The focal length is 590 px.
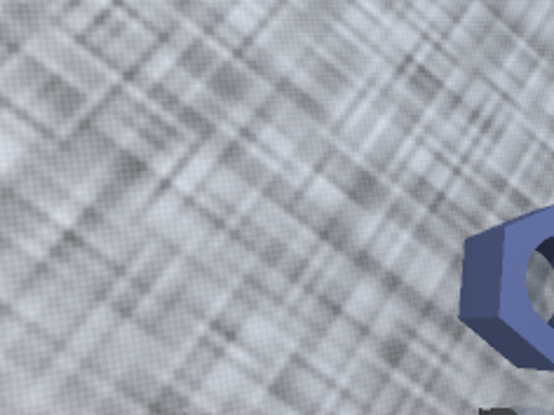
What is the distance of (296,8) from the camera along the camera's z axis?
0.164m

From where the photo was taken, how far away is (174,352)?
14.0cm

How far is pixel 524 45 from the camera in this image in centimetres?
17.8

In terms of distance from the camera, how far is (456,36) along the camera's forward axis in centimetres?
17.3

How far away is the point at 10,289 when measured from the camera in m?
0.136

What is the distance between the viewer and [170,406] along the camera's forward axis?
137mm
